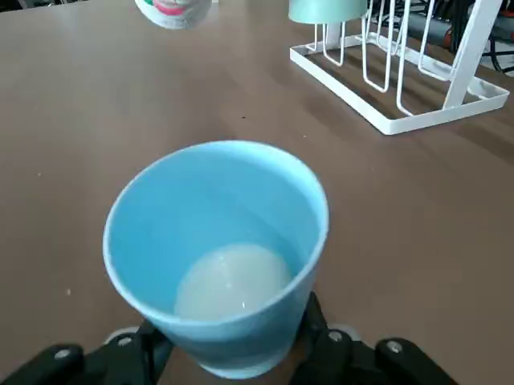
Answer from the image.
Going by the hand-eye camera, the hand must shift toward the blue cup up.
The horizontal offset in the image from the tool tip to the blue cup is 1.2 centimetres to the left.
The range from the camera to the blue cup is 14.2 centimetres.
